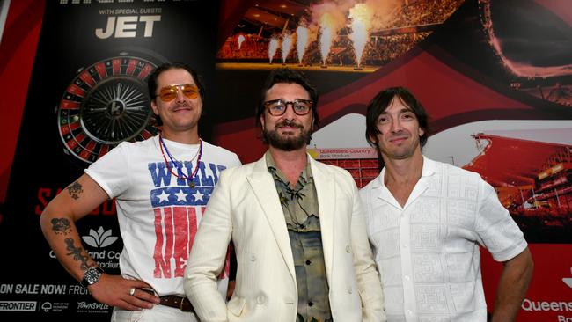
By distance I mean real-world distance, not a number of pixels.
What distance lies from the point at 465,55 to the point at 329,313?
2.81 meters

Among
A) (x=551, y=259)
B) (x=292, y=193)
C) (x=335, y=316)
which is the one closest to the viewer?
(x=335, y=316)

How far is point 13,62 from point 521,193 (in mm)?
4736

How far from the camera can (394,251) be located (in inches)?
64.7

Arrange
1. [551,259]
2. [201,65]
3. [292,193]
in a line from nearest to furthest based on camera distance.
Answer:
1. [292,193]
2. [551,259]
3. [201,65]

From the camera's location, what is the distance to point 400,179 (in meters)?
1.87

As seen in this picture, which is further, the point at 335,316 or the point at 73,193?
the point at 73,193

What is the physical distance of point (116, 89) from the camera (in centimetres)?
337

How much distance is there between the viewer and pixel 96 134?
3291 mm

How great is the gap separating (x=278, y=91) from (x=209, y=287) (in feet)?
2.83

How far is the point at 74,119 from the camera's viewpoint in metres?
3.33

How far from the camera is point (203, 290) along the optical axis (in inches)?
49.0

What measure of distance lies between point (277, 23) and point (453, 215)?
2.45 metres

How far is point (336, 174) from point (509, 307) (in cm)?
104

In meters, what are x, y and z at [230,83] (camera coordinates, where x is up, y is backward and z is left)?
(0.71, -3.31, 0.51)

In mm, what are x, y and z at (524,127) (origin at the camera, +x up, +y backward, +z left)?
(285, -3047, -2004)

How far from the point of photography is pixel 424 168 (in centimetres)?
182

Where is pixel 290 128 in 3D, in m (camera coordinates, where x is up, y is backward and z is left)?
(0.14, -1.52, -0.02)

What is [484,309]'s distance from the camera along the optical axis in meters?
1.59

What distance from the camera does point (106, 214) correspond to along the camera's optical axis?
314 cm

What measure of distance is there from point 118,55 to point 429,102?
293 cm

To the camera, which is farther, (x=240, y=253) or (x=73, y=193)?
(x=73, y=193)

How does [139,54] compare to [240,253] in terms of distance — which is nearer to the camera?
[240,253]
